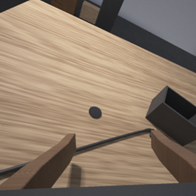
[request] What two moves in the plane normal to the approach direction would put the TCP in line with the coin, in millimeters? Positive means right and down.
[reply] [-32, -18]
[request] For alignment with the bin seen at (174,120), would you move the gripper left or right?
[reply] right
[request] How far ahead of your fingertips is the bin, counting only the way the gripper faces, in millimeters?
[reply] 90
